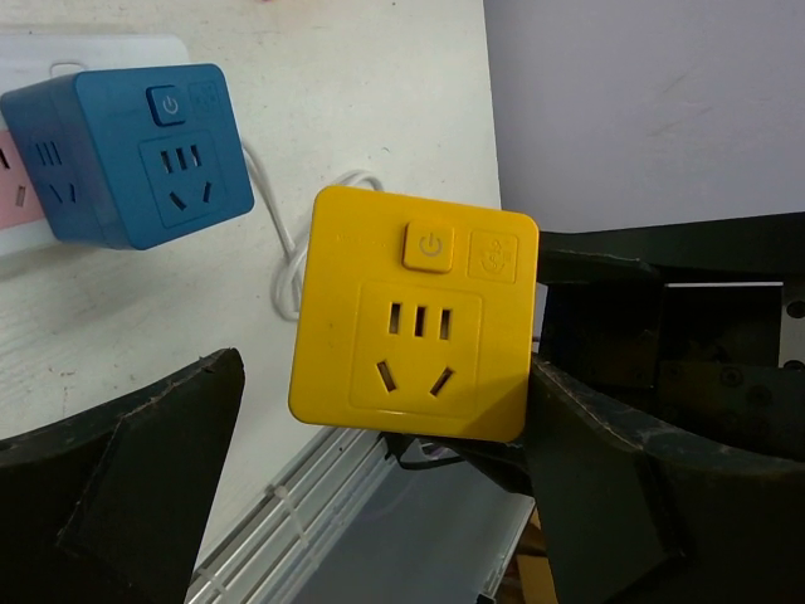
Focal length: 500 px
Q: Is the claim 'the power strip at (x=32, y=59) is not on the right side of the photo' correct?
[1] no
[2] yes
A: 2
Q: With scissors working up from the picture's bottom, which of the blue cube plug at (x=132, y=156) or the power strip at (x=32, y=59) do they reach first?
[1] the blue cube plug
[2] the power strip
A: 1
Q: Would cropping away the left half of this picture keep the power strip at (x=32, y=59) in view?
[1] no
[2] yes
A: 1
